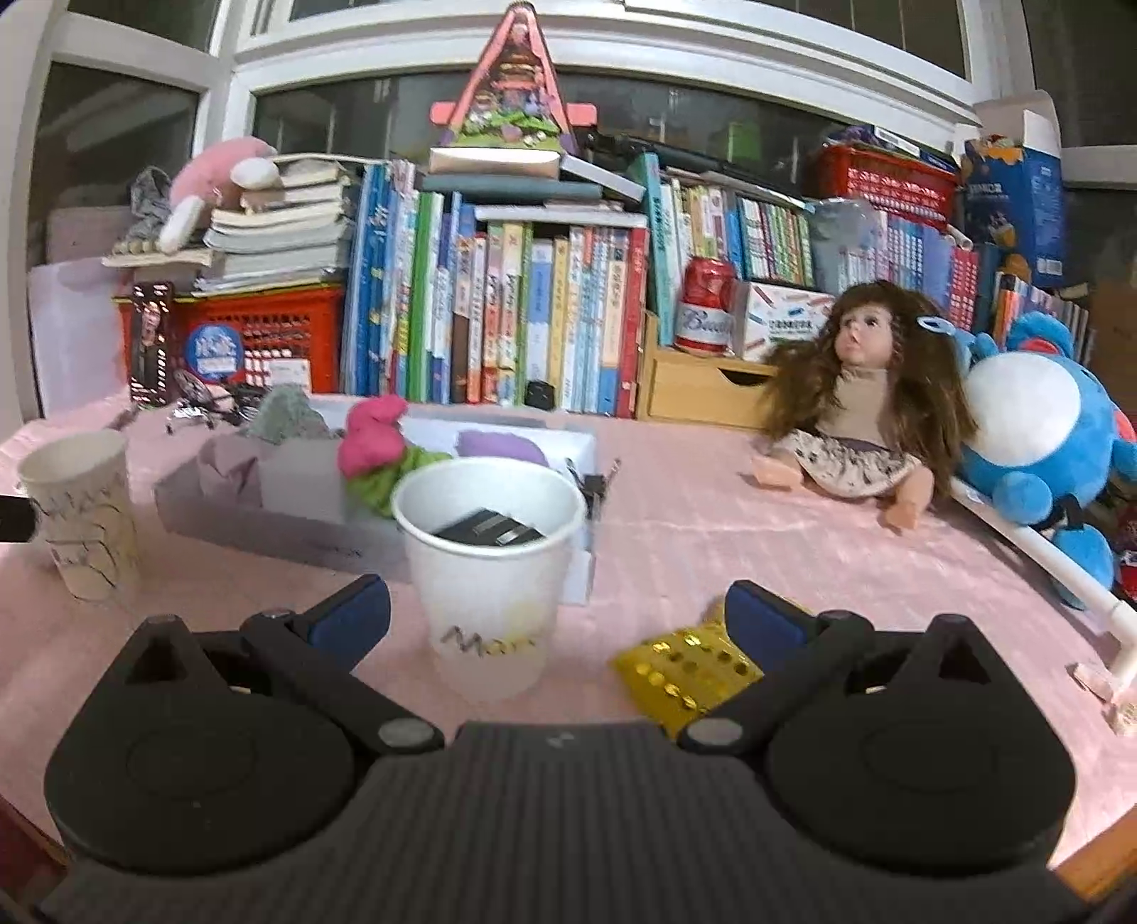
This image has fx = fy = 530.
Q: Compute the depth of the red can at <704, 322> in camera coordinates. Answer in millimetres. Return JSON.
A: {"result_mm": 575}
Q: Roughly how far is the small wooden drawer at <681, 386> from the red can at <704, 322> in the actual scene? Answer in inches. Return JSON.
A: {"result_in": 3.2}
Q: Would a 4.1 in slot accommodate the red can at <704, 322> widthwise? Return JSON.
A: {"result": true}
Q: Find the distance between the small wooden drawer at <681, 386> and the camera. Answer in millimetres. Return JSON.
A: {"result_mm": 611}
